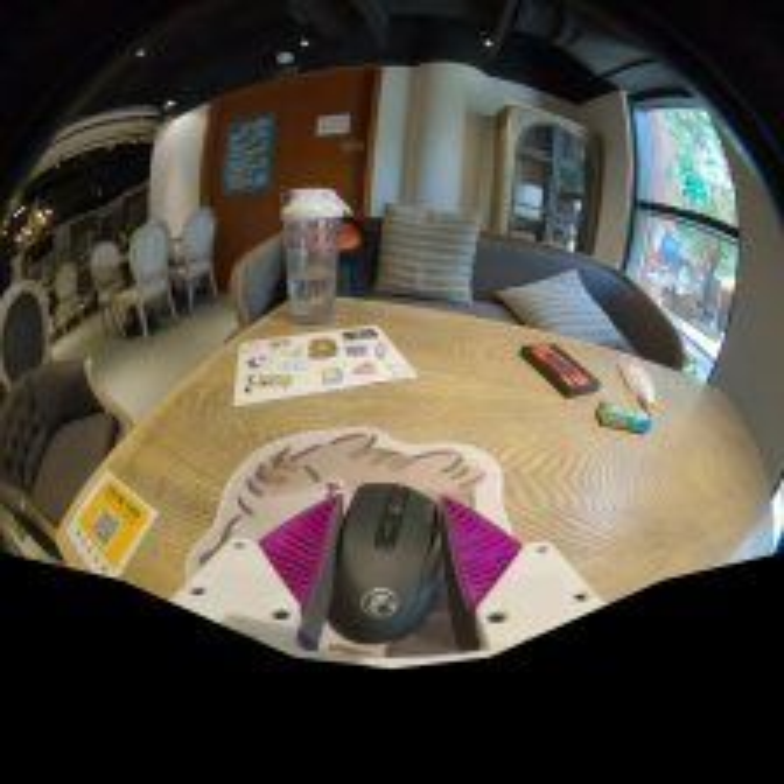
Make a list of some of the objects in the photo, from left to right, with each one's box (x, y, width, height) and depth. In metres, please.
- white chair: [172, 206, 45, 106]; 2.338 m
- brown and white mousepad: [186, 427, 325, 227]; 0.243 m
- dark leather sofa: [231, 217, 451, 154]; 1.074 m
- white sticker sheet: [234, 326, 182, 80]; 0.375 m
- clear plastic bottle: [280, 189, 70, 137]; 0.382 m
- striped pillow: [374, 203, 109, 98]; 1.214 m
- glass door cabinet: [494, 105, 104, 147]; 1.718 m
- striped pillow: [497, 270, 133, 80]; 1.120 m
- black and red box: [522, 343, 80, 53]; 0.414 m
- green battery: [595, 402, 56, 32]; 0.305 m

